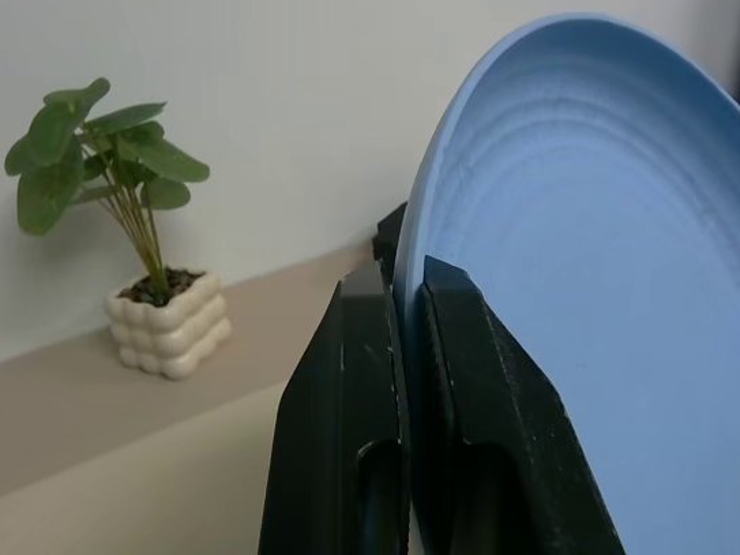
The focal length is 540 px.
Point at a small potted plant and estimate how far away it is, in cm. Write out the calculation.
Position in the image: (112, 160)
Opposite edges: (44, 102), (223, 339)
Apparent size = √((223 - 44)² + (339 - 102)²) = 297 px
Actual size ≈ 28.6 cm
Distance from the camera = focal length × actual size / apparent size = 540 × 28.6 / 297 = 52.0 cm
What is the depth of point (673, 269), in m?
0.173
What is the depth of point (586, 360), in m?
0.137
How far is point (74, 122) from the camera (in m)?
0.442
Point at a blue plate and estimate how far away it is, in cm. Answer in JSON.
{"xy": [597, 183], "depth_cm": 16.2}
